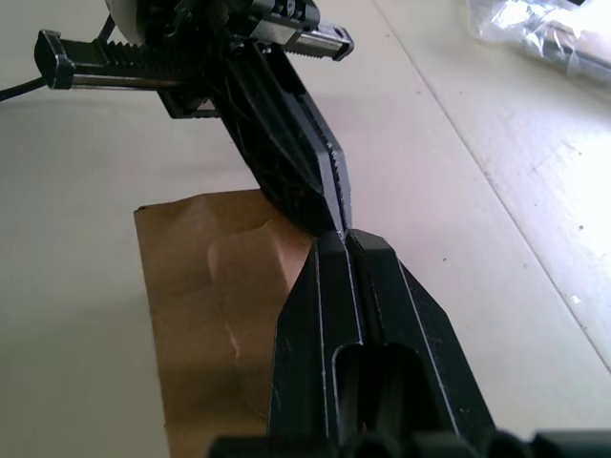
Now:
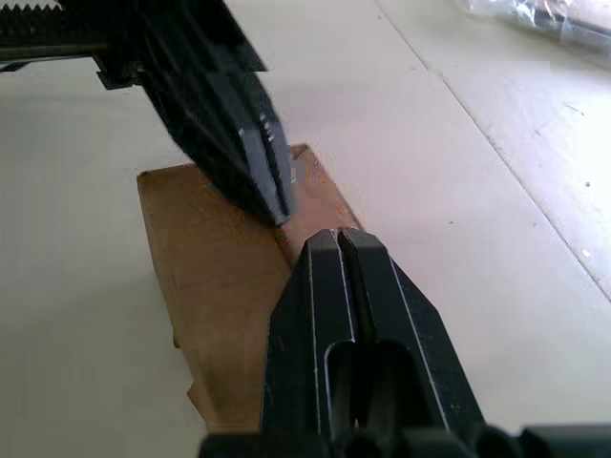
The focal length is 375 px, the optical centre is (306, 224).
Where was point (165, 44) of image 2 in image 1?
moved
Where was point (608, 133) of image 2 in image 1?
[605, 174]
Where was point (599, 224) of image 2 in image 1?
[588, 270]
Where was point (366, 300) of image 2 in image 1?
on the gripper
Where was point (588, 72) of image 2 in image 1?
[590, 109]
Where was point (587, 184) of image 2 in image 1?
[581, 227]
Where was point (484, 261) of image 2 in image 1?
[472, 303]
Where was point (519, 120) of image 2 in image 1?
[519, 155]
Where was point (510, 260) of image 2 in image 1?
[498, 302]
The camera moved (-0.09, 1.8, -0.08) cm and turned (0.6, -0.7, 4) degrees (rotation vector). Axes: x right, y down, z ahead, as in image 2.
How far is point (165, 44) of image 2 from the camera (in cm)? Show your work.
Match in image 1: it moved, so can't triangulate
Depth by eye: about 10.7 cm
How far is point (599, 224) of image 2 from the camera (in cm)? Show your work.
Match in image 1: (588, 270)
Lens distortion: small
Corrected for the turn = (588, 270) rotated by (-0.6, 0.7, -4) degrees = (598, 254)
Shift in y = 254 - 224 = 30 px
Pixels from centre = 254 - 224 = 30 px
Depth = (focal length * move down - pixels from centre * move ahead) / shift = (375 * 1.8 - 30 * (-0.08)) / 30 = (675 - (-2.4)) / 30 = 677.4 / 30 = 22.6 cm
